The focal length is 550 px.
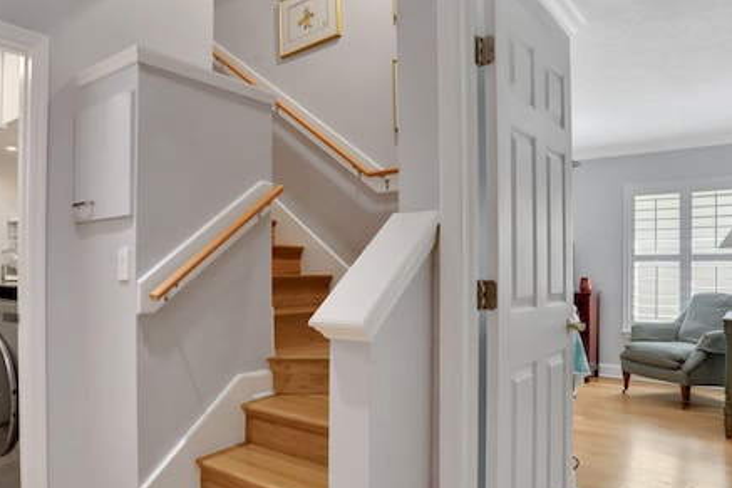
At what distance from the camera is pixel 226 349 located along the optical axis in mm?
2413

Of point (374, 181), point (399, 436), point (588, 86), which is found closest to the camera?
point (399, 436)

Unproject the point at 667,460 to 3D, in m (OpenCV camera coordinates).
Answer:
(1.85, 1.34, 3.58)

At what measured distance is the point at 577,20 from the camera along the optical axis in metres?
3.25

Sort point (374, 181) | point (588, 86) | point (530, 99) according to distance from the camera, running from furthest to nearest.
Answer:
point (588, 86), point (374, 181), point (530, 99)

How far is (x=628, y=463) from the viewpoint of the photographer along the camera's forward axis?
3.49 meters

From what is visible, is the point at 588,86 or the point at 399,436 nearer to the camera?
the point at 399,436

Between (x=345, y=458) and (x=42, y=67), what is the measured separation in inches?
79.2

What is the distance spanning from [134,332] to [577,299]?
5.35 metres

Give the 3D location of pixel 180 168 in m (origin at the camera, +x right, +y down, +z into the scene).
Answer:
(-0.78, -0.31, 2.23)

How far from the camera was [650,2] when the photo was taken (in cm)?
314

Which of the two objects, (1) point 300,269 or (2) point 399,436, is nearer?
(2) point 399,436

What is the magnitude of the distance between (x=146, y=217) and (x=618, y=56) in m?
3.28

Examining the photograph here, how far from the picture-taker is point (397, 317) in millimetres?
1555

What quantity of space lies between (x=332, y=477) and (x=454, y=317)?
58 centimetres

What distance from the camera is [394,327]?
60.6 inches

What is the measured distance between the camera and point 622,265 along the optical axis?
6.45m

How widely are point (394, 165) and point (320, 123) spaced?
664mm

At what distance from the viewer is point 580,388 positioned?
5844mm

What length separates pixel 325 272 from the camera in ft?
12.2

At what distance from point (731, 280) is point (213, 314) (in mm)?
5607

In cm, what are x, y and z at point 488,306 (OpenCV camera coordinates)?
(37, 19, 172)

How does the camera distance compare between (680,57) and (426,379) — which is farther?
(680,57)
